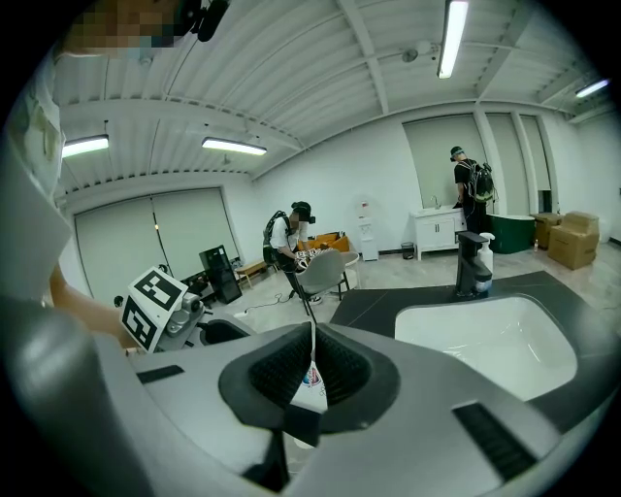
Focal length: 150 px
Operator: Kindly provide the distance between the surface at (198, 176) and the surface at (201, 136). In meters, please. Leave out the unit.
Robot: 1.33
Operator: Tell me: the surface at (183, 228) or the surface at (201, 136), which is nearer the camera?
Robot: surface at (201, 136)
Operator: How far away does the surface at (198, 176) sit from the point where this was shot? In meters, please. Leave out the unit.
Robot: 2.75
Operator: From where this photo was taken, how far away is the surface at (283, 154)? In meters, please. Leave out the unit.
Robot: 3.19
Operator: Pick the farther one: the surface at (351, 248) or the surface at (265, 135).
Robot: surface at (351, 248)
